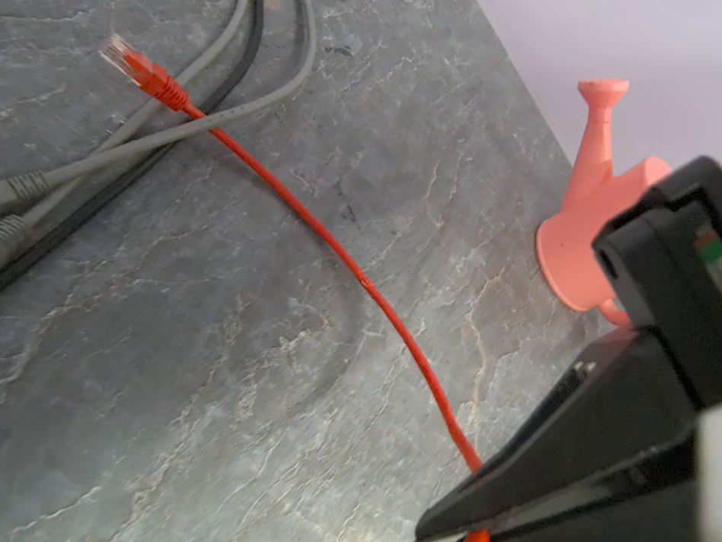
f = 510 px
### Find the real distance, not the image one, between the surface at 481,486 and the surface at 370,207. I need it in meters. No need to be exact. Tell me briefly.
I'd say 0.28 m.

### Find the real distance, not the image one, between the surface at 435,116 and the surface at 373,318. I need it in meters. No need to be exact. Tell me briefly.
I'd say 0.21 m.

### Find the real distance, not the image one, between the surface at 187,282 and the surface at 183,62. I need it in meters. No need to be exact. Tell me briefly.
I'd say 0.14 m.

### How much further from the lens than the surface at 373,318 is the surface at 435,116, in meters? No need to be exact. Tell me briefly.
Roughly 0.13 m farther from the camera.

